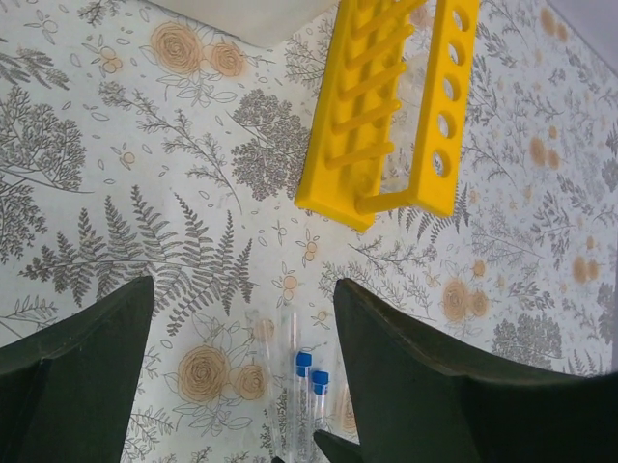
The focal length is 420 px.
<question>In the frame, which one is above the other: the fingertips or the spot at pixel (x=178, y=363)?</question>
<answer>The fingertips appear above the spot at pixel (x=178, y=363) in the frame.</answer>
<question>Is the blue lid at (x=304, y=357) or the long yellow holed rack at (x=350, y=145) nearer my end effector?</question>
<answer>Closer one's the blue lid.</answer>
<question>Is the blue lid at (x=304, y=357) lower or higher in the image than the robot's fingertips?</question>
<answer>The blue lid at (x=304, y=357) is lower in the image.</answer>
